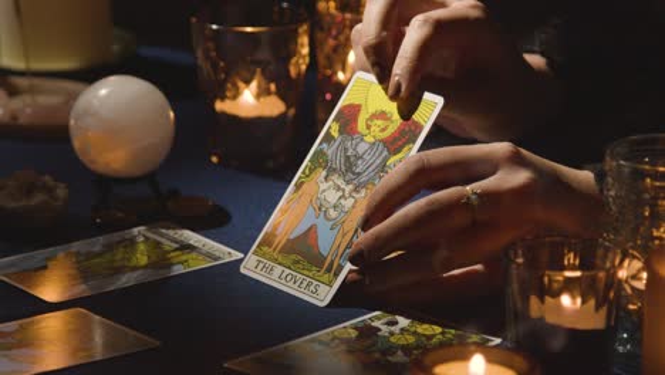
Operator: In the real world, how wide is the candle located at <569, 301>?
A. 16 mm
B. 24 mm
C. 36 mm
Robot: C
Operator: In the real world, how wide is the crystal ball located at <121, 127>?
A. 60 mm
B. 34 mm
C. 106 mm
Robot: A
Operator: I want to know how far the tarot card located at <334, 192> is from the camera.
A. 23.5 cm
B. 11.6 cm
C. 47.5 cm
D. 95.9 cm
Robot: D
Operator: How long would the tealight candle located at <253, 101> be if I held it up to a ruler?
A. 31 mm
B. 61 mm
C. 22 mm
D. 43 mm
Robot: D
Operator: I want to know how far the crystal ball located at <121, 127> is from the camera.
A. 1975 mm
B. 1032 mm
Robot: B
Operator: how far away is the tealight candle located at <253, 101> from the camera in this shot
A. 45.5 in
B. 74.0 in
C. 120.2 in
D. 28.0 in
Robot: A
